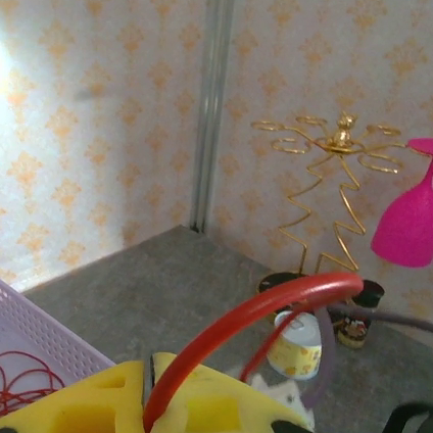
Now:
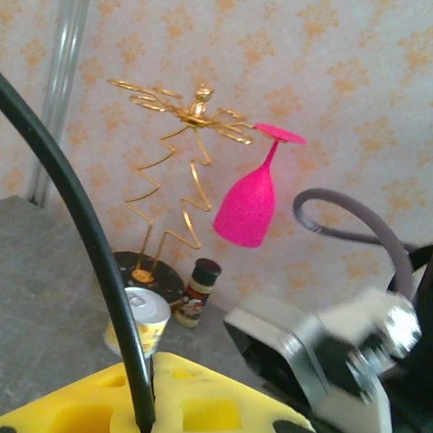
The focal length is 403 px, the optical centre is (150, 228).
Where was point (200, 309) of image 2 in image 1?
[365, 331]
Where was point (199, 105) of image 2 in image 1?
[343, 133]
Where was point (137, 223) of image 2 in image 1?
[292, 244]
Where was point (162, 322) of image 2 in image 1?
[322, 345]
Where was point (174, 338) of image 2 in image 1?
[337, 359]
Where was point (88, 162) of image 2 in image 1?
[241, 189]
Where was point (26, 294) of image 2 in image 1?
[195, 317]
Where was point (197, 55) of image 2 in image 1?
[339, 77]
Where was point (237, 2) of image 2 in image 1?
[378, 17]
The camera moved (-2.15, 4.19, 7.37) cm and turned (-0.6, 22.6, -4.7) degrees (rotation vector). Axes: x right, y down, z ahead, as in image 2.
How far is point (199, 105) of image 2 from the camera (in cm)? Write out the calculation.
In image 1: (343, 133)
Lens distortion: small
Without the rotation = (343, 133) rotated by (0.6, -22.6, 4.7) degrees = (178, 147)
Parallax in y = 147 − 105 = 42 px
Pixels from centre = 147 − 228 = -81 px
Depth = (focal length × move down − pixels from centre × move ahead) ÷ parallax = (403 × 4.19 − (-81) × 7.37) ÷ 42 = (1688.57 − (-596.97)) ÷ 42 = 2285.54 ÷ 42 = 54.4 cm
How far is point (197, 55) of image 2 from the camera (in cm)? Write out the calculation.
In image 1: (339, 77)
Lens distortion: small
Without the rotation = (339, 77) rotated by (0.6, -22.6, 4.7) degrees = (179, 96)
Parallax in y = 96 − 55 = 41 px
Pixels from centre = 96 − 228 = -132 px
Depth = (focal length × move down − pixels from centre × move ahead) ÷ parallax = (403 × 4.19 − (-132) × 7.37) ÷ 41 = (1688.57 − (-972.84)) ÷ 41 = 2661.41 ÷ 41 = 64.9 cm
